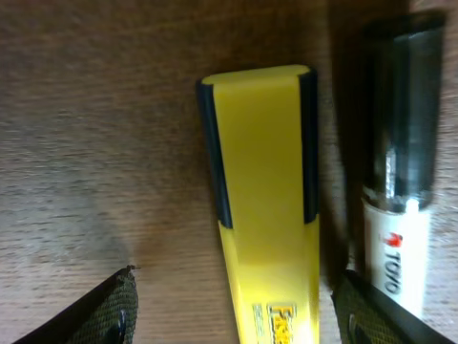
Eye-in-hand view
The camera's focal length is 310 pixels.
Question: From the wrist cam's point of view, where is the yellow highlighter @ [258, 101] relative to the gripper's aim, horizontally and vertically? Answer in a sentence.
Answer: Shift it 0.4cm to the right and 5.9cm up.

